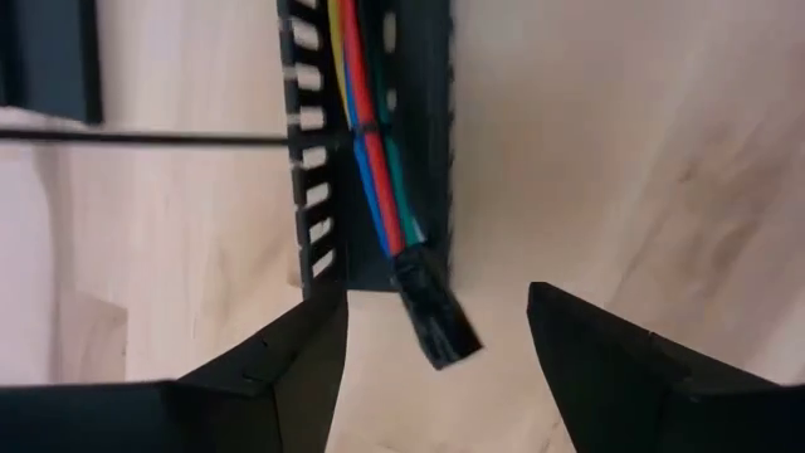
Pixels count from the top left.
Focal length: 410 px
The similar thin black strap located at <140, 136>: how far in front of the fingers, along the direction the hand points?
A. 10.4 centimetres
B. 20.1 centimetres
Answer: A.
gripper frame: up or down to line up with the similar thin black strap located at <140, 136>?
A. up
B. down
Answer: A.
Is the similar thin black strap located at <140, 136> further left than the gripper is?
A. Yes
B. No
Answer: A.
